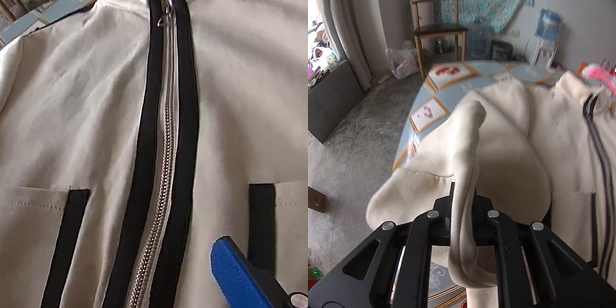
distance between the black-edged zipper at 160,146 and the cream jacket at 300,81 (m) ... 0.114
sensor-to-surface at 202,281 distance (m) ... 0.138
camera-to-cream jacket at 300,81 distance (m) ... 0.185
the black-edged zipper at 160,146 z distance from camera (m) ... 0.195
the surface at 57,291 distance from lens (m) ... 0.155
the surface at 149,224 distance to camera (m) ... 0.166
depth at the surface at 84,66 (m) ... 0.271
